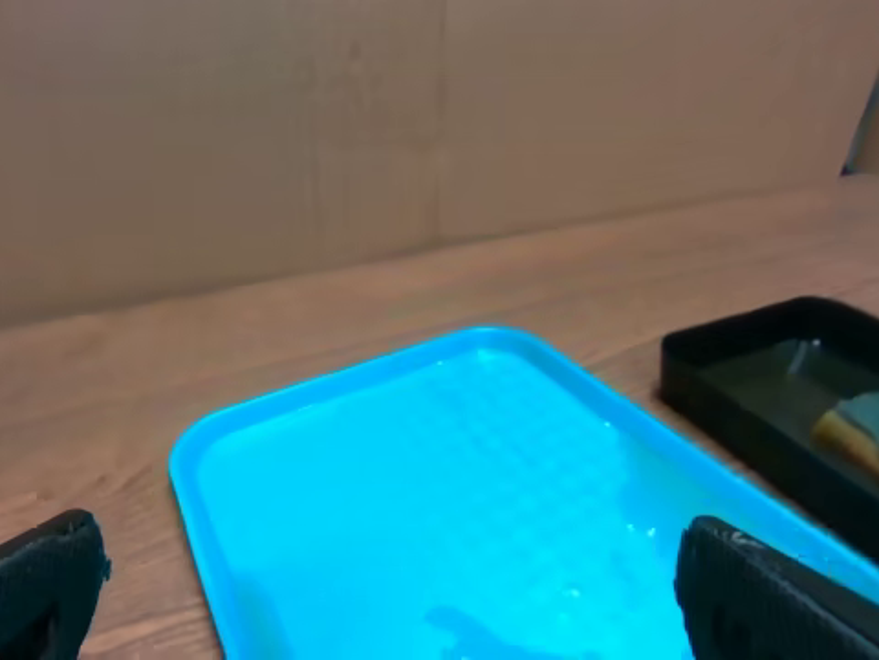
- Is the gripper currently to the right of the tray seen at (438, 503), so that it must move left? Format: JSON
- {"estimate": false}
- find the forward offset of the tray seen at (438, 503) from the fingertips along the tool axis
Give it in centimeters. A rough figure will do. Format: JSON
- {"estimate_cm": 21}
